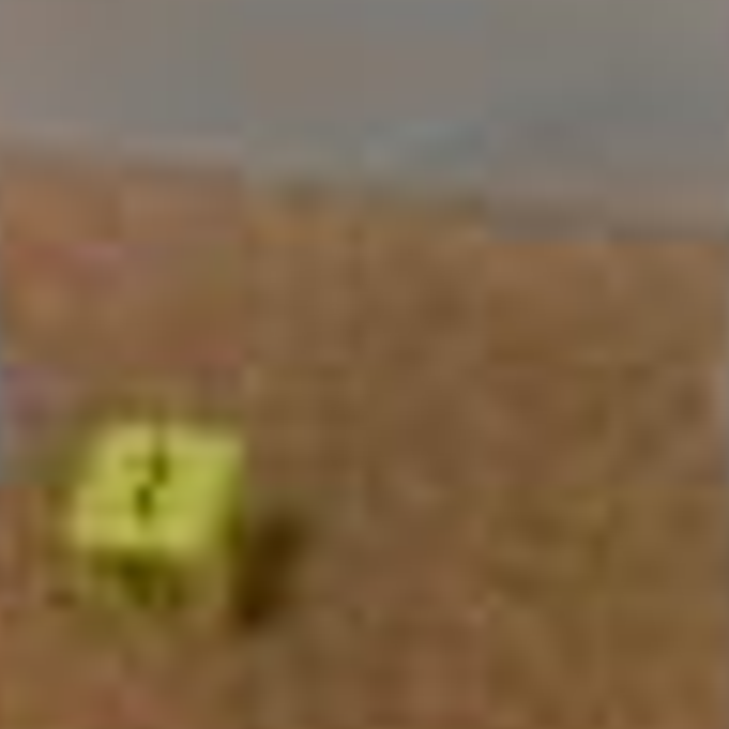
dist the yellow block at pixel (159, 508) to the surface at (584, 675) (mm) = 107
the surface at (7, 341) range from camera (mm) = 449
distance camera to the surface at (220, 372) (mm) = 437
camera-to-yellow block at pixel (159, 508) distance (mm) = 368
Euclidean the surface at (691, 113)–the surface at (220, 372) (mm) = 154
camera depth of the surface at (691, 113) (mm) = 459
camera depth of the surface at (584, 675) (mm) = 375
